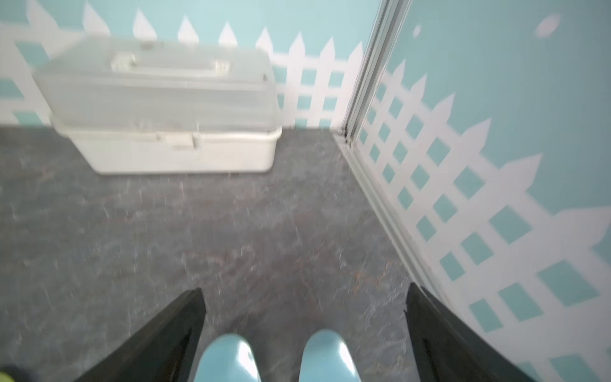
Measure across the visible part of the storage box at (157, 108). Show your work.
Physical size ~ 17.7 cm
Endpoints: (156, 42), (158, 172)
Size in the image = sqrt((158 - 156)**2 + (172 - 42)**2) = 130 px
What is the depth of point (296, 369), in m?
0.196
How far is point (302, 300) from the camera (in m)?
0.237
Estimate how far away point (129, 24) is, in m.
0.322
